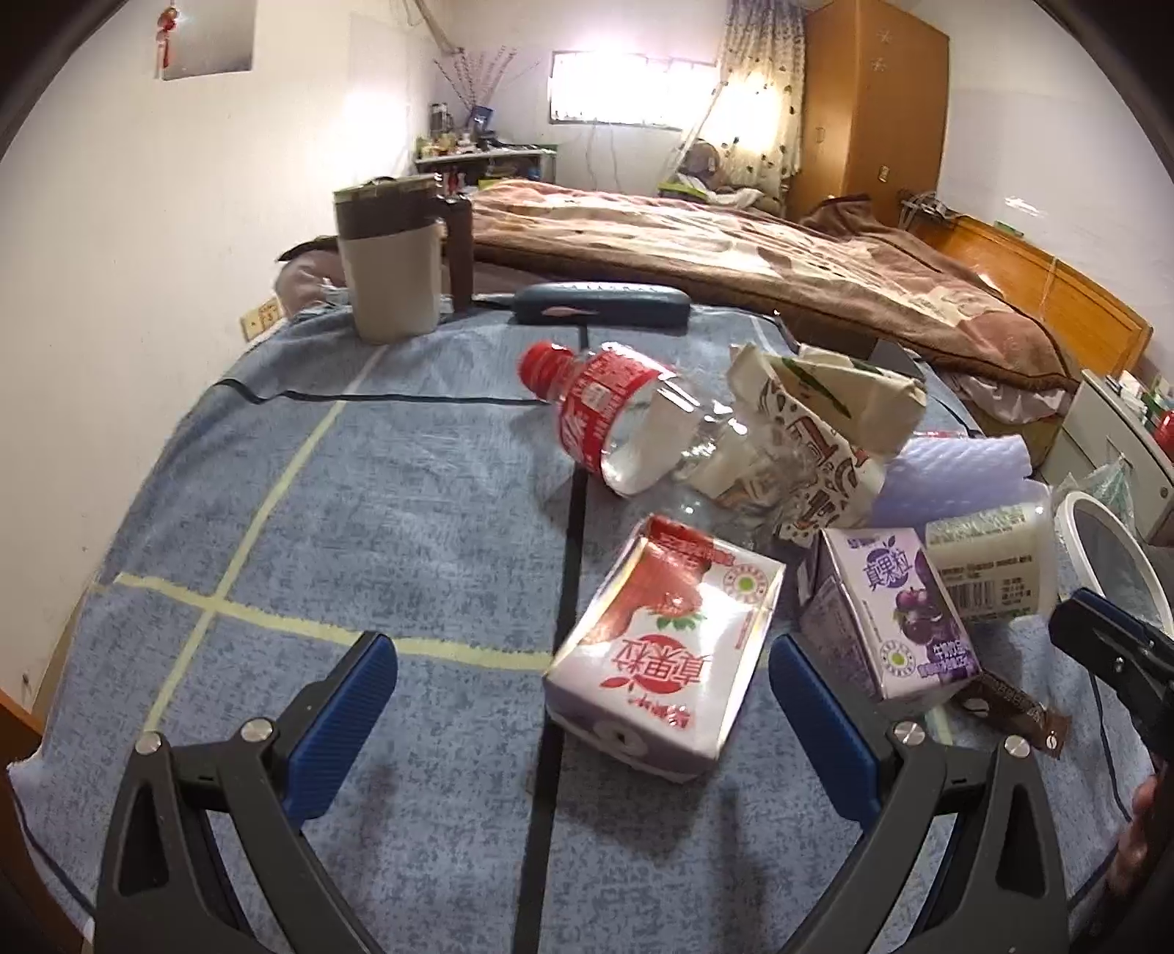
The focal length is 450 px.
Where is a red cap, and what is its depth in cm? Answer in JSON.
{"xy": [544, 359], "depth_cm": 22.2}
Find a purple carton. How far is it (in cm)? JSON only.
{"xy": [878, 614], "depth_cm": 12.2}
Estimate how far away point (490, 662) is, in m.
0.145
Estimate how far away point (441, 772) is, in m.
0.115
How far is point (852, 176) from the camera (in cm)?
138.3
